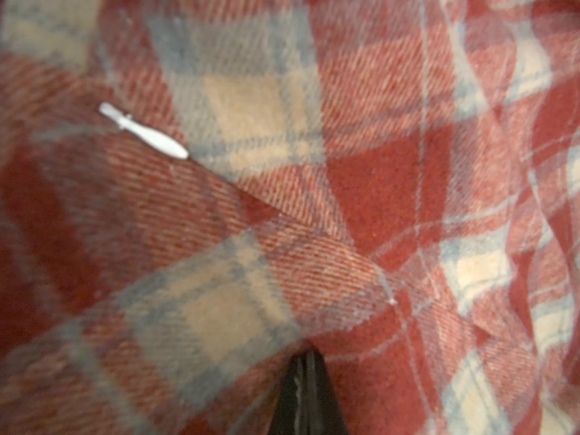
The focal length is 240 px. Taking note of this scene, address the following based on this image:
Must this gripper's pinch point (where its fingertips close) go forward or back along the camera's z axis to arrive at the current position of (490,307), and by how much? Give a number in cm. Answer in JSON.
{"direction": "forward", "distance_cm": 2.2}

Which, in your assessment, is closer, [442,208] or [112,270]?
[112,270]

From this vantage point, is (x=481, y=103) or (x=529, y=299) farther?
(x=529, y=299)

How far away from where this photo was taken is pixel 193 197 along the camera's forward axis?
0.072 metres

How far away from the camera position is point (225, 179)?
0.073 metres

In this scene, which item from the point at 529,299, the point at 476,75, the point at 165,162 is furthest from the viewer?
the point at 529,299

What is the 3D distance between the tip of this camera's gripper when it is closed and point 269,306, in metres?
0.029

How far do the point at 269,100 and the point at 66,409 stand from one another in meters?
0.092

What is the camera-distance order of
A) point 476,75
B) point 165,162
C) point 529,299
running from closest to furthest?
point 165,162 < point 476,75 < point 529,299

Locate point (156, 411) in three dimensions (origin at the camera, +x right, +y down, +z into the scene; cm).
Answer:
(-3.8, 5.2, 7.2)

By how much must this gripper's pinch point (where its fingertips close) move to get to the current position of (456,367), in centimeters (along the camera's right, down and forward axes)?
(7.4, 1.7, 1.8)

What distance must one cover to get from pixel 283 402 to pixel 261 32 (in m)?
0.095

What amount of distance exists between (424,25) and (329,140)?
0.047m

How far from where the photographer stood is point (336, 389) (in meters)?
0.092

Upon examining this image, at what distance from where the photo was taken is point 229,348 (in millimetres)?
80

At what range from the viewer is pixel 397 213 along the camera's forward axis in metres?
0.092

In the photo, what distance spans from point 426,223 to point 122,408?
0.380ft

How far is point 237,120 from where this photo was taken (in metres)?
0.071

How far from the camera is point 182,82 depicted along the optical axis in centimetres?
6.6

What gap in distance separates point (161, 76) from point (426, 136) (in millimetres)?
86

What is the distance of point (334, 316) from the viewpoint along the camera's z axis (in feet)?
0.302

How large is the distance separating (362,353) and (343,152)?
75 millimetres

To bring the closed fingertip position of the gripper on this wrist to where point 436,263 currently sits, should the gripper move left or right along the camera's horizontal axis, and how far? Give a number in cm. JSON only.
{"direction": "right", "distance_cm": 5.7}

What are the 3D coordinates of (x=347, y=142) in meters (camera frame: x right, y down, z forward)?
(0.019, -0.024, 0.081)

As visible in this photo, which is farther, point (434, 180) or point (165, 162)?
point (434, 180)

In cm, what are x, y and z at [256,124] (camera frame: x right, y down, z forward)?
(-0.9, -2.6, 7.3)

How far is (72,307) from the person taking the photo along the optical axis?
0.216 ft
